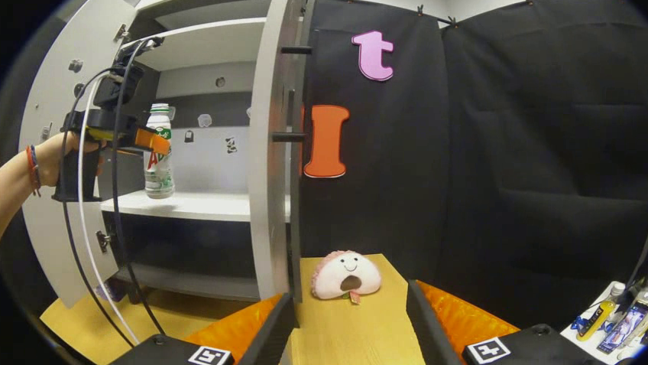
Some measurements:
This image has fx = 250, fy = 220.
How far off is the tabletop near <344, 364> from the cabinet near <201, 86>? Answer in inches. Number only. 37.3
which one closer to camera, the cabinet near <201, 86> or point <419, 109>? cabinet near <201, 86>
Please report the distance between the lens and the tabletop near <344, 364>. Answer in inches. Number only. 15.4
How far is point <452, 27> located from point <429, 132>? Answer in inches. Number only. 28.5
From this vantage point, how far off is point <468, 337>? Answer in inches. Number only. 2.7
